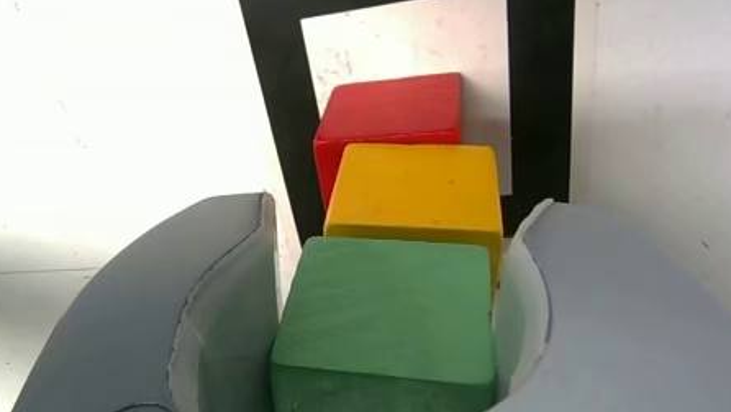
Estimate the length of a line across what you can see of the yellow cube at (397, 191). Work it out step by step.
True size ≈ 4.2 cm
Opposite edges: (336, 175), (500, 219)
Size in the image = √((500 − 336)² + (219 − 175)²) = 170 px
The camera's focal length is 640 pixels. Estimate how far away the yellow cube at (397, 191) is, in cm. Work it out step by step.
Depth = focal length × true size / size in the image = 640 × 4.2 / 170 = 15.8 cm
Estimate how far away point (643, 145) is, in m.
0.201
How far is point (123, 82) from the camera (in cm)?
22.9
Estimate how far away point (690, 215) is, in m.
0.211
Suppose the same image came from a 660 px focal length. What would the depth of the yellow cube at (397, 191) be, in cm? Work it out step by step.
Depth = focal length × true size / size in the image = 660 × 4.2 / 170 = 16.3 cm
